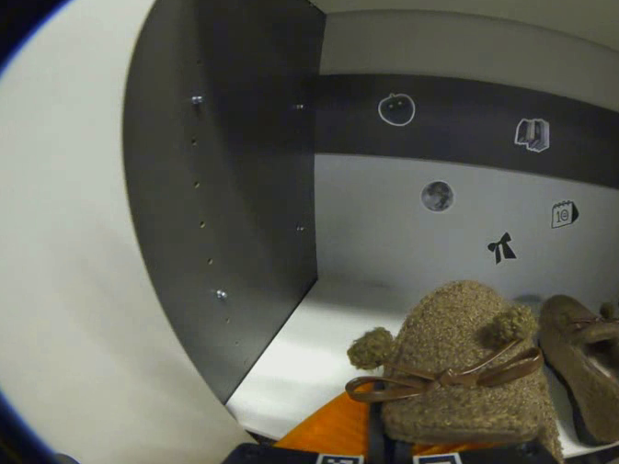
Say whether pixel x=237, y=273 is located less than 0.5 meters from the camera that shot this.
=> Yes
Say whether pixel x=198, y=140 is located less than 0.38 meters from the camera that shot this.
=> Yes
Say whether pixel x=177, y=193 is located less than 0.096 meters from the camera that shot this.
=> No
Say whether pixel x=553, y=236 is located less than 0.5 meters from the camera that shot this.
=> Yes
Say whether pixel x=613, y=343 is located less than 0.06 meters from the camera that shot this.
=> No
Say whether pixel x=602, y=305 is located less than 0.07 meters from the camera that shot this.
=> No
